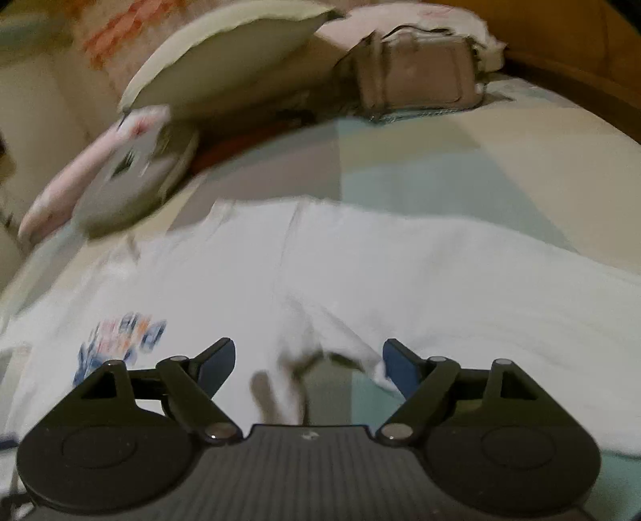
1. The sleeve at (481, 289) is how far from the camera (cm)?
15.4
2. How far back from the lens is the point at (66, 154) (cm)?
167.2
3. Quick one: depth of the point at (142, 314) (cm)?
25.5
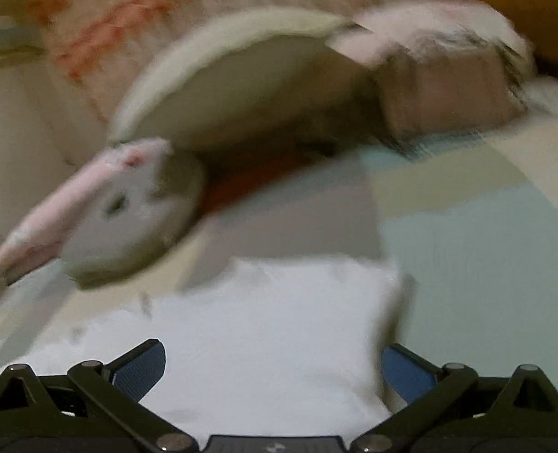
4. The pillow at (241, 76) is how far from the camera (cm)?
48.8
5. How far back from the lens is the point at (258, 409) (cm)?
18.8
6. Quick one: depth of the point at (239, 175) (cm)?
67.0
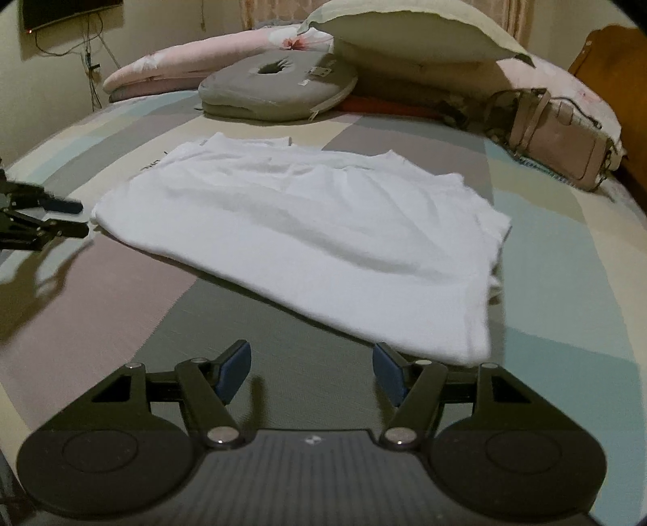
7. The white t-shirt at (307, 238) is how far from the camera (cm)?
25.5
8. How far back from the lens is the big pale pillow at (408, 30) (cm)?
38.7
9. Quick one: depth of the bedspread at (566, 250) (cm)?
25.6
